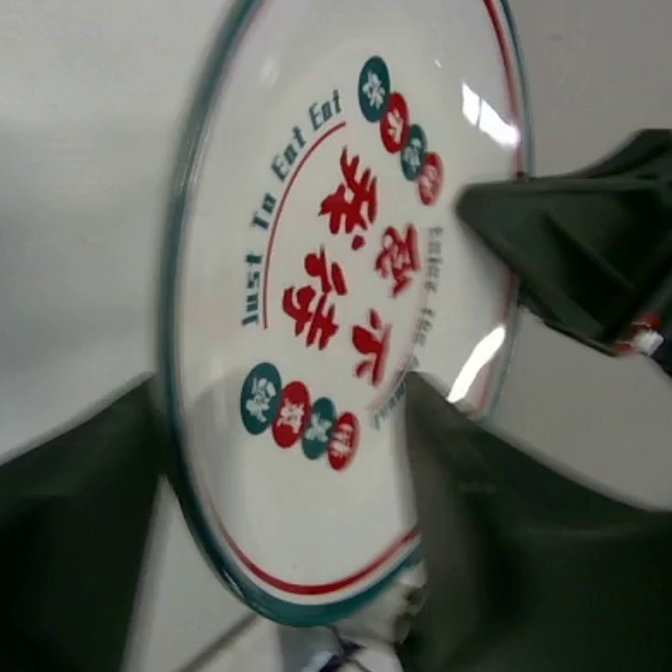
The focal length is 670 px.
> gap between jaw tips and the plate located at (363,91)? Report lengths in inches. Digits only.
3.3
